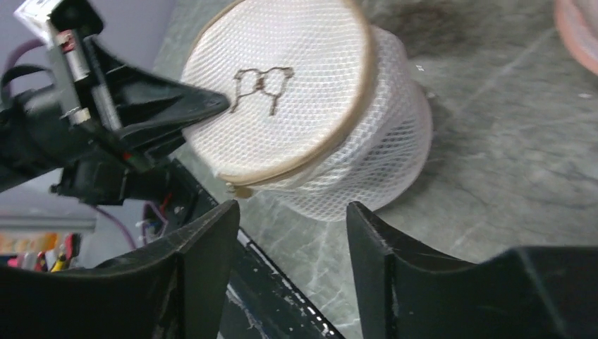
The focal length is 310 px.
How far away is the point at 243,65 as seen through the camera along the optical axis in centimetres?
24.1

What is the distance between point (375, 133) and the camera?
0.18m

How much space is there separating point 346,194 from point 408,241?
0.471ft

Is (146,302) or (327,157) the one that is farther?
(327,157)

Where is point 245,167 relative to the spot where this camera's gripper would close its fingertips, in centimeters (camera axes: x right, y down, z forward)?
(-3.4, -1.9, 5.7)

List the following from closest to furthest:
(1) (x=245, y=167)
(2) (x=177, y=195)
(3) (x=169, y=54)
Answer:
1. (1) (x=245, y=167)
2. (2) (x=177, y=195)
3. (3) (x=169, y=54)

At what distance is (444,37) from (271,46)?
149 mm

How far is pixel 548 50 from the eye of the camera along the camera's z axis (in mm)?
211

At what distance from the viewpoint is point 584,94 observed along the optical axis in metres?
0.19

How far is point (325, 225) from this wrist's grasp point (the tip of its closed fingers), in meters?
0.16

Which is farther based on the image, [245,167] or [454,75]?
[454,75]

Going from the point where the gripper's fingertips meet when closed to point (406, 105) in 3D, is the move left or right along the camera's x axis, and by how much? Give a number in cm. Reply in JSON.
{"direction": "right", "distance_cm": 7.0}

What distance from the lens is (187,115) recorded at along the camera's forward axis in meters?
0.23

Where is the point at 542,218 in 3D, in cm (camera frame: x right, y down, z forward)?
(15.5, 3.3, 19.7)

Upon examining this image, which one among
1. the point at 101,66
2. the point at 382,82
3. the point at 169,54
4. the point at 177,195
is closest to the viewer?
the point at 382,82

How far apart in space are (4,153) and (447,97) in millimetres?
329

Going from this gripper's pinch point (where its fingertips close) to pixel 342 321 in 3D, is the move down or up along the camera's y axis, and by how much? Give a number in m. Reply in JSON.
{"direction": "down", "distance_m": 0.120}

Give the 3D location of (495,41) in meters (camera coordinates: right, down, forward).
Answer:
(0.147, -0.098, 0.234)

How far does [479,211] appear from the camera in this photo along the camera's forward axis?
22.1 cm

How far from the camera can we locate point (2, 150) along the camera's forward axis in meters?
0.21

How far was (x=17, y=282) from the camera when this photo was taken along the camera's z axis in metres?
0.04

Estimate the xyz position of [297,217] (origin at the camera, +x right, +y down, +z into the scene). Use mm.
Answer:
(-8, 53, 331)

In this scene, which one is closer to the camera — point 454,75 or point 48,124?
point 48,124

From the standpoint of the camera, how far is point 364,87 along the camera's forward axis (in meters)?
0.18

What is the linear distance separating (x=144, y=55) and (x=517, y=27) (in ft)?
2.27

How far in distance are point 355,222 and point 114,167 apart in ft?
1.38

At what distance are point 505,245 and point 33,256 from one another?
139.1 centimetres
